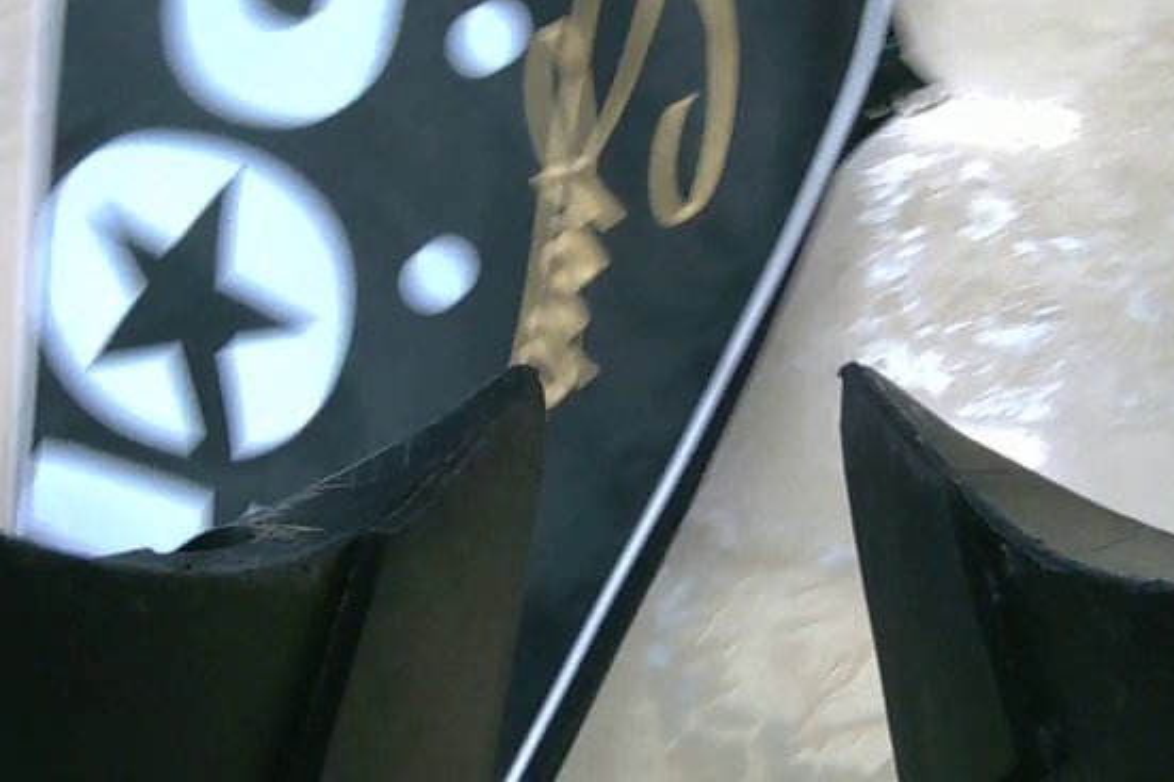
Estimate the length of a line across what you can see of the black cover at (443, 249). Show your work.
Physical size ≈ 22.2 cm
Opposite edges: (42, 222), (784, 272)
Size in the image = √((784 - 42)² + (272 - 222)²) = 744 px
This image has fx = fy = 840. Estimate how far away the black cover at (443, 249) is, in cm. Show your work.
Depth = focal length · physical size / size in the image = 840 · 22.2 / 744 = 25.1 cm
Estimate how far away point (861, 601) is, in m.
0.273
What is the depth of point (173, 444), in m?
0.258
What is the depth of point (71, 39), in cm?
23.0
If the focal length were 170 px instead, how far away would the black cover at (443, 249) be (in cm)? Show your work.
Depth = focal length · physical size / size in the image = 170 · 22.2 / 744 = 5.1 cm
